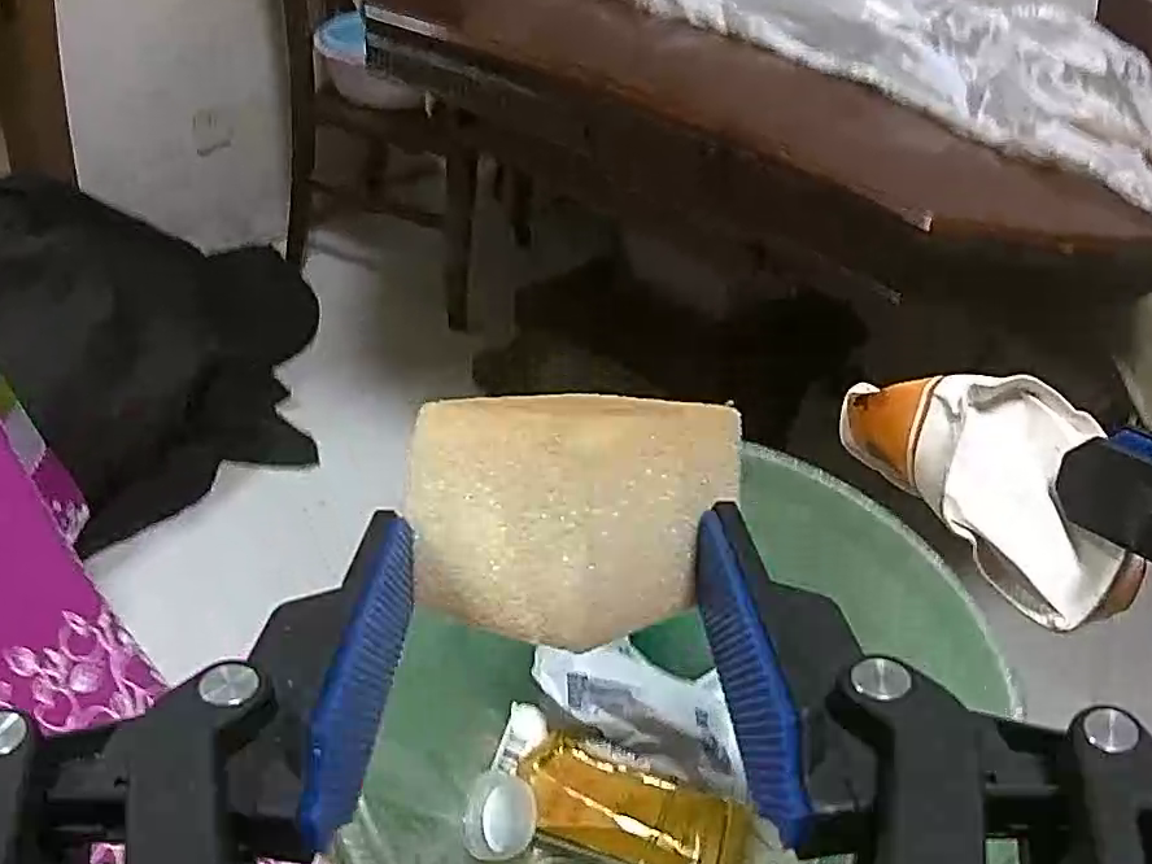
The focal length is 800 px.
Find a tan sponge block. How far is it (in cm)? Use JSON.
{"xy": [571, 504], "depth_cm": 10.6}
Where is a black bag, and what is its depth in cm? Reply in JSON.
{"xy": [123, 314], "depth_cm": 116.6}
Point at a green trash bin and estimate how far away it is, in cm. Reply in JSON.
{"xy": [876, 588], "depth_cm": 30.5}
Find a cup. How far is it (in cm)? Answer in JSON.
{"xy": [993, 491], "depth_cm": 14.0}
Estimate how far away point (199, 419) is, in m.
1.198
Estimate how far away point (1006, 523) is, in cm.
13.7
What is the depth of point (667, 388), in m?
1.193
